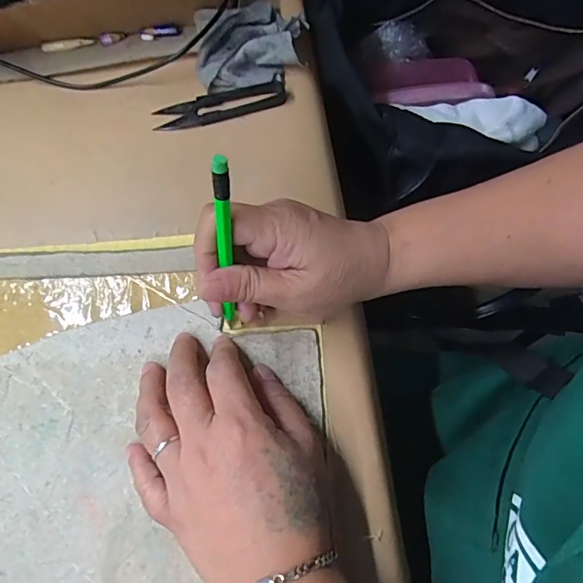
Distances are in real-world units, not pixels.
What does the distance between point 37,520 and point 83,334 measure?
102mm

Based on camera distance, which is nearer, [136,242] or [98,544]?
[98,544]

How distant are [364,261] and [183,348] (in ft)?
0.363

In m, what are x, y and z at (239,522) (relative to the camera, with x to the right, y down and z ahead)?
(-0.023, 0.101, 0.202)

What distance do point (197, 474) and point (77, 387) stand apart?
104 millimetres

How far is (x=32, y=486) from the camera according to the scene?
25.0cm

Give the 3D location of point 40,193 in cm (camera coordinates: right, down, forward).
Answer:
(-17.7, -6.9, 32.4)

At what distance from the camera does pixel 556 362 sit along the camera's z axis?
297mm

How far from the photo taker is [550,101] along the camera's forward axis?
0.518m

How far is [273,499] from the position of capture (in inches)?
8.00

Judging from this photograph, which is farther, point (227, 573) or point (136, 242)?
point (136, 242)

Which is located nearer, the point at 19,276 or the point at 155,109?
the point at 19,276

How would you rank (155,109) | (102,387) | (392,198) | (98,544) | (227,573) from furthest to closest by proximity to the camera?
(392,198), (155,109), (102,387), (98,544), (227,573)

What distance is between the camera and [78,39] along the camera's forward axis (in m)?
0.368

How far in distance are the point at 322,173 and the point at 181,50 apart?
0.498 ft

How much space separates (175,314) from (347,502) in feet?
0.480

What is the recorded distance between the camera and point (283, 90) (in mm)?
339

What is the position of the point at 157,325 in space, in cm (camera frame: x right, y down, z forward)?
(-8.3, 2.1, 28.4)

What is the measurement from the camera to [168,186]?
0.322 meters

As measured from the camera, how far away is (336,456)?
251mm

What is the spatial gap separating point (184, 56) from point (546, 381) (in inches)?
13.66

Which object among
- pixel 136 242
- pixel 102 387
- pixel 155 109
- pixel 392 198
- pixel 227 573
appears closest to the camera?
pixel 227 573

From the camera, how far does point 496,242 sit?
25.2cm
